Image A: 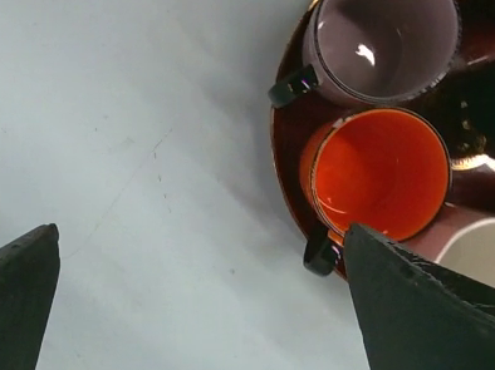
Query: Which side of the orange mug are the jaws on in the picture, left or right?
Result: left
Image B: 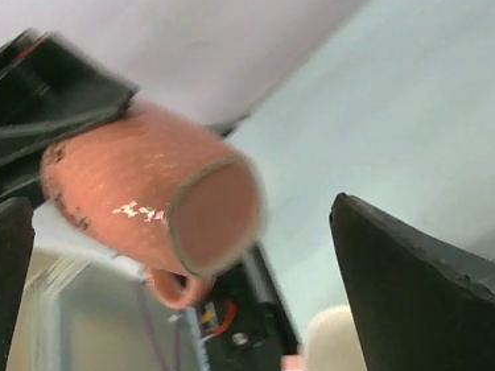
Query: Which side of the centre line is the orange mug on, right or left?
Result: left
